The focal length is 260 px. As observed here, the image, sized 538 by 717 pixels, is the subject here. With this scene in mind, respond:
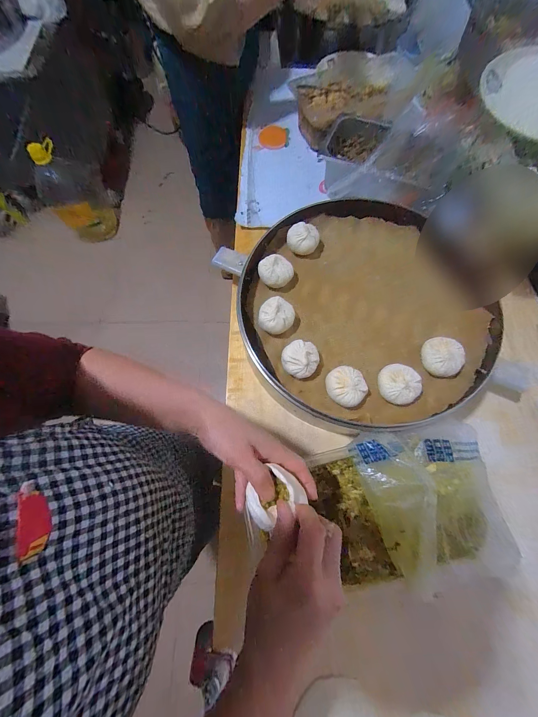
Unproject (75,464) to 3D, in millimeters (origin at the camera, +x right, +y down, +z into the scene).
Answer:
(-154, 84, 205)

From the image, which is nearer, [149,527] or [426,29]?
[149,527]

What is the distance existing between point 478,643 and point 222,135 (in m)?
1.489

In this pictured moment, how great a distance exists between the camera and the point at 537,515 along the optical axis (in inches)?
15.91

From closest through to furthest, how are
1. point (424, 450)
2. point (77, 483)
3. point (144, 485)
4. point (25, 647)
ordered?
point (25, 647), point (77, 483), point (144, 485), point (424, 450)

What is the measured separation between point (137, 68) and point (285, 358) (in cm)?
97.5

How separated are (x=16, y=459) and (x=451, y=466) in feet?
1.488

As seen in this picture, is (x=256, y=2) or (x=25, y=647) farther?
(x=256, y=2)

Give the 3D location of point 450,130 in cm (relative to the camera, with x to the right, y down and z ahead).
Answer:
(38.3, -48.0, 54.5)

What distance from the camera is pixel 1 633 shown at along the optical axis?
134 mm

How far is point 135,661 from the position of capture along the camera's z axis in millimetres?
190

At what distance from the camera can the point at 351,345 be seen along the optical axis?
45.1 centimetres

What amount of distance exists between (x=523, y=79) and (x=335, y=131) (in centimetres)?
32.9

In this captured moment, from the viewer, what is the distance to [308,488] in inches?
10.85

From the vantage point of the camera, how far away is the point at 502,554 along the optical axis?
316 mm

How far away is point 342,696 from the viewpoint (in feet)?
1.137

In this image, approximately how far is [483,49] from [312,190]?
51.7 cm

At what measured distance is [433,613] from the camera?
371 mm

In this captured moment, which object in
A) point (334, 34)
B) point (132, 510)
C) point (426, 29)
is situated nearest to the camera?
point (132, 510)

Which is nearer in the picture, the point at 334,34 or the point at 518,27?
the point at 518,27

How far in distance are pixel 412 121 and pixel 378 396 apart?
557 millimetres

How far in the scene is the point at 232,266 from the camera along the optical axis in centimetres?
51.7

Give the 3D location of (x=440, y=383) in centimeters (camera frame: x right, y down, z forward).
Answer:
(27.2, 4.0, 41.0)
